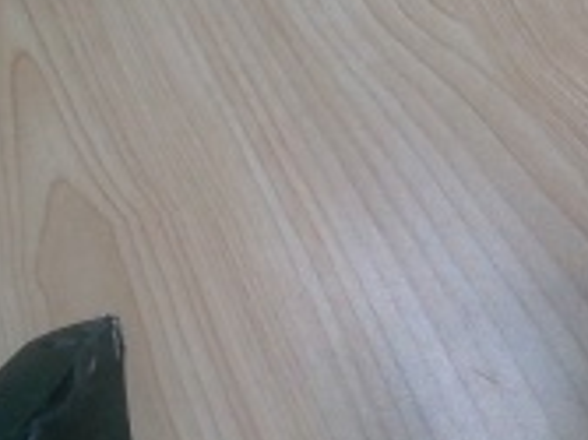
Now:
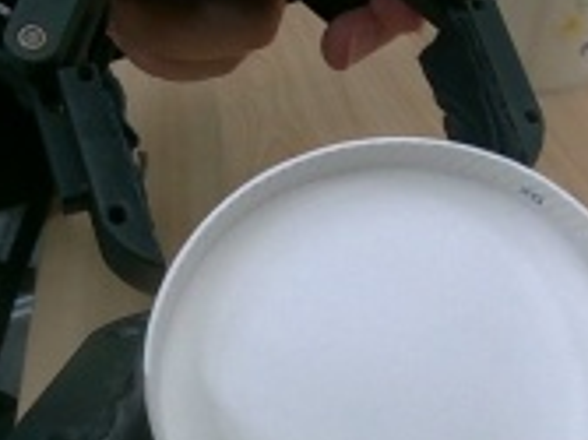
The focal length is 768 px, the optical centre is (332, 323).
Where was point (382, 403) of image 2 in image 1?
out of view
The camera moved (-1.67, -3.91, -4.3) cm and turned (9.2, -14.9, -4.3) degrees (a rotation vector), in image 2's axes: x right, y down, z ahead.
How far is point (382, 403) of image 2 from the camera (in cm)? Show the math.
Match in image 1: out of view, so can't triangulate
Depth by eye ≈ 8.2 cm
